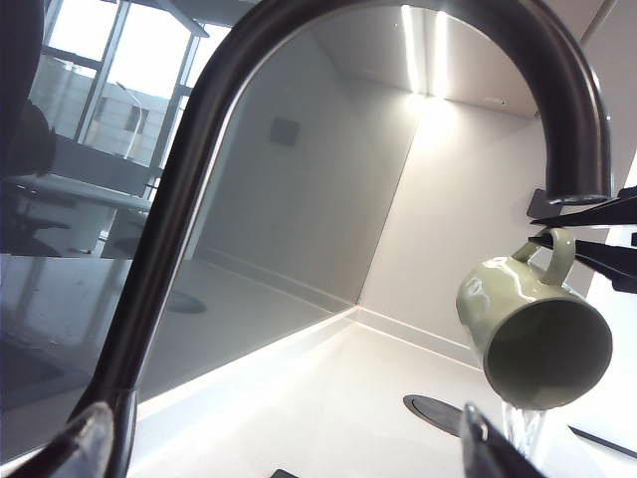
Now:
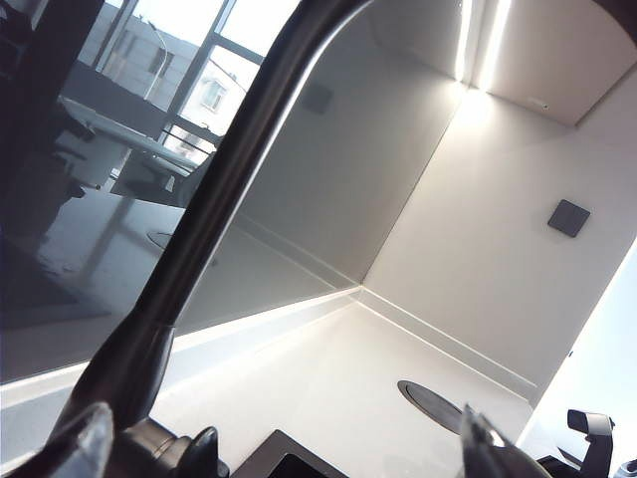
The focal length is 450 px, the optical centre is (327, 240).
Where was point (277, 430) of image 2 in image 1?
[278, 470]
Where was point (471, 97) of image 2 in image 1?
[431, 104]
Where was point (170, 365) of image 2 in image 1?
[162, 422]
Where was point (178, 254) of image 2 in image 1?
[130, 313]
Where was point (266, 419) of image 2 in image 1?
[267, 461]
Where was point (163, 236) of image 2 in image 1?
hidden
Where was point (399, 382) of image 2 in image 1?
[405, 398]
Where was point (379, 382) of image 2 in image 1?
[386, 403]
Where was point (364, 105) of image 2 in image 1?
[322, 131]
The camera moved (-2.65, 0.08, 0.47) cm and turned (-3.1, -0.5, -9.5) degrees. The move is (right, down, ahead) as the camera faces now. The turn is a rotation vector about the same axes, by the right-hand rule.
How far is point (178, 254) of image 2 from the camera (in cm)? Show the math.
Match in image 1: (130, 313)
Lens distortion: small
Without the rotation = (130, 313) rotated by (3.1, 0.5, 9.5) degrees = (128, 255)
Parallax in x = 128 − 178 = -50 px
Pixels from centre = 128 − 327 = -199 px
Depth = (focal length × move right − pixels from centre × move ahead) ÷ parallax = (450 × (-2.65) − (-199) × 0.47) ÷ (-50) = (-1192.5 − (-93.53)) ÷ (-50) = -1098.97 ÷ (-50) = 22.0 cm
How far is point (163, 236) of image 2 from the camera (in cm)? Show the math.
Match in image 1: hidden, so can't triangulate
Depth ≈ 37.6 cm
